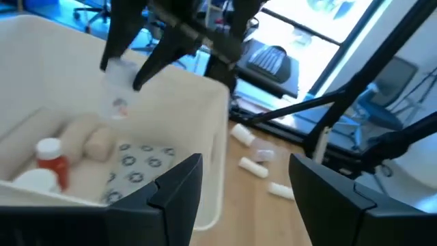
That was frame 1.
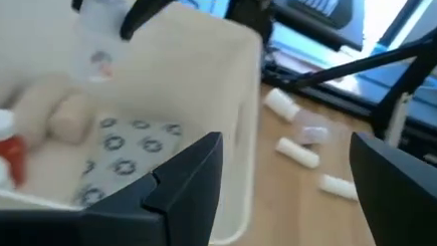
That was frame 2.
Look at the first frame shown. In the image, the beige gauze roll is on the left.
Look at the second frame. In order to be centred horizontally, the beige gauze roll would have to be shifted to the right.
